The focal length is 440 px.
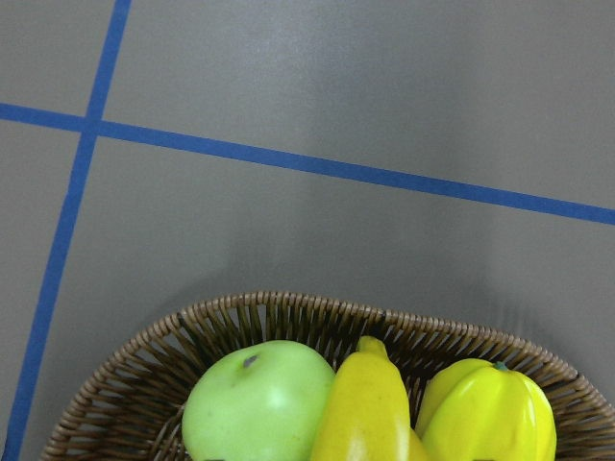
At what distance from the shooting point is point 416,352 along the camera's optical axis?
0.794 ft

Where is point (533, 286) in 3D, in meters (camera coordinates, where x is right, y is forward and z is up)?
(0.142, 0.279, -0.036)

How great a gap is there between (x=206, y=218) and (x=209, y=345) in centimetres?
7.7

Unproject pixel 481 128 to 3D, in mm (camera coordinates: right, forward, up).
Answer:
(114, 289, 66)

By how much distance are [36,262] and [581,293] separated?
335 mm

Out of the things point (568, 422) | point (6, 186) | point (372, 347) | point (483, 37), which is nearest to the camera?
point (372, 347)

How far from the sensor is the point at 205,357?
0.243m

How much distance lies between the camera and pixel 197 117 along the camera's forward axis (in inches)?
10.94

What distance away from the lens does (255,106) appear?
28.1cm

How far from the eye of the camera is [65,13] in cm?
28.1

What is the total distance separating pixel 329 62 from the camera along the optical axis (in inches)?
11.34

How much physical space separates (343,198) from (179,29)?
0.497 ft

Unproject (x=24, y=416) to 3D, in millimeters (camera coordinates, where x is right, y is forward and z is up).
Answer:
(-161, 250, -106)

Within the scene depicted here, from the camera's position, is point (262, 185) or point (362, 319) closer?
point (362, 319)

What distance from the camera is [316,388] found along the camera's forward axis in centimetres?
19.8

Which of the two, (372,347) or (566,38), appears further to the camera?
(566,38)

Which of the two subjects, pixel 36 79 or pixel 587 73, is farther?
pixel 587 73

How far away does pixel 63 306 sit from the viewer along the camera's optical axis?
0.259 m

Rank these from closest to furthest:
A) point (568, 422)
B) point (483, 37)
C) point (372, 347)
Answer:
point (372, 347), point (568, 422), point (483, 37)

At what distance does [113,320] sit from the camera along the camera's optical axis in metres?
0.260

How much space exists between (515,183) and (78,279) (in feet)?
0.909

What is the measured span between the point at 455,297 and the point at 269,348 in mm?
126

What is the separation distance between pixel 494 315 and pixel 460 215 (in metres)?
0.065
